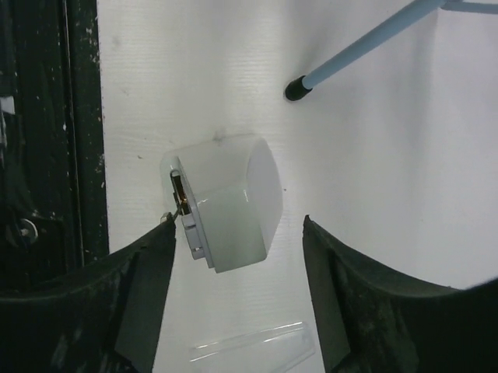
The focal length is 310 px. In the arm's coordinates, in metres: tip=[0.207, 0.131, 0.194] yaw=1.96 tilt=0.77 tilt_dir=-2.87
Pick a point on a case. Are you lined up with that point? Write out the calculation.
Case: pixel (229, 202)
Spot straight below the gripper: (238, 228)
Error right in the image ≈ -0.005 m
Error up in the image ≈ 0.015 m
Image right, in the arm's axes = (cos(yaw), sin(yaw)) = (cos(1.96), sin(1.96)) = (-0.379, 0.925)
Image up, in the arm's axes = (-sin(yaw), cos(yaw)) = (-0.925, -0.379)
Move = error right × image right + error up × image up = -0.005 × (-0.379, 0.925) + 0.015 × (-0.925, -0.379) = (-0.012, -0.010) m
Target = tip + move = (0.207, 0.131) + (-0.012, -0.010) = (0.195, 0.121) m
Distance to move = √((-0.012)² + (-0.010)²) = 0.016 m
Lined up (within 0.02 m)? 0.016 < 0.02, so yes
